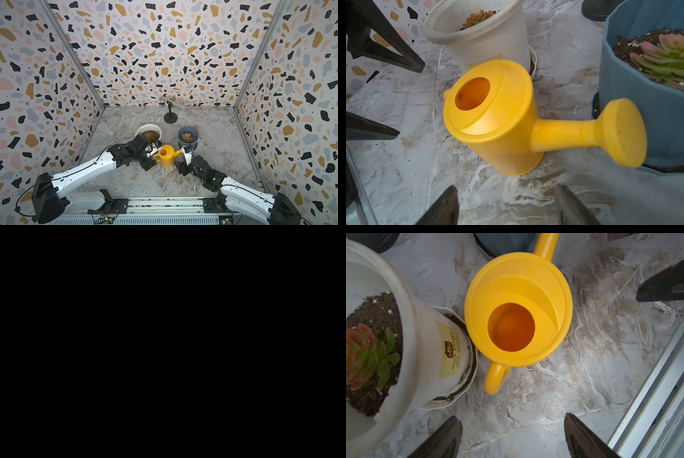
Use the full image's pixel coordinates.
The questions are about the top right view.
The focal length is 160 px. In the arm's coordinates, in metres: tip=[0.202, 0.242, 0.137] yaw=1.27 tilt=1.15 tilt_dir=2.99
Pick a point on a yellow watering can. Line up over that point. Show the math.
Yellow watering can: pixel (493, 115)
Where the gripper would land: (540, 214)
Error right in the picture ~ -0.014 m
Error up in the picture ~ 0.056 m
Picture right, in the arm's axes = (cos(yaw), sin(yaw)) = (cos(1.27), sin(1.27)) = (0.296, 0.955)
Picture up, in the arm's axes = (-sin(yaw), cos(yaw)) = (-0.955, 0.296)
Move = error right * picture right + error up * picture up = -0.014 * (0.296, 0.955) + 0.056 * (-0.955, 0.296) = (-0.058, 0.003) m
Goal = tip + move = (0.202, 0.242) + (-0.058, 0.003) = (0.144, 0.245) m
Distance to move = sqrt((-0.058)**2 + 0.003**2) = 0.058 m
Lined up before the move (within 0.02 m)? 0.058 >= 0.02, so no
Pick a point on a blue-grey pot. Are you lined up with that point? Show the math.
Blue-grey pot: pixel (673, 123)
Where the gripper would land: (540, 214)
Error right in the picture ~ 0.117 m
Error up in the picture ~ 0.042 m
Picture right, in the arm's axes = (cos(yaw), sin(yaw)) = (cos(1.27), sin(1.27)) = (0.296, 0.955)
Picture up, in the arm's axes = (-sin(yaw), cos(yaw)) = (-0.955, 0.296)
Move = error right * picture right + error up * picture up = 0.117 * (0.296, 0.955) + 0.042 * (-0.955, 0.296) = (-0.005, 0.124) m
Goal = tip + move = (0.202, 0.242) + (-0.005, 0.124) = (0.197, 0.366) m
Distance to move = sqrt((-0.005)**2 + 0.124**2) = 0.124 m
Lined up (within 0.02 m)? 0.124 >= 0.02, so no
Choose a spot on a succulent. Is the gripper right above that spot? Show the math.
Succulent: pixel (677, 58)
Where the gripper would land: (540, 214)
Error right in the picture ~ 0.150 m
Error up in the picture ~ 0.098 m
Picture right, in the arm's axes = (cos(yaw), sin(yaw)) = (cos(1.27), sin(1.27)) = (0.296, 0.955)
Picture up, in the arm's axes = (-sin(yaw), cos(yaw)) = (-0.955, 0.296)
Move = error right * picture right + error up * picture up = 0.150 * (0.296, 0.955) + 0.098 * (-0.955, 0.296) = (-0.049, 0.172) m
Goal = tip + move = (0.202, 0.242) + (-0.049, 0.172) = (0.153, 0.414) m
Distance to move = sqrt((-0.049)**2 + 0.172**2) = 0.179 m
Lined up (within 0.02 m)? 0.179 >= 0.02, so no
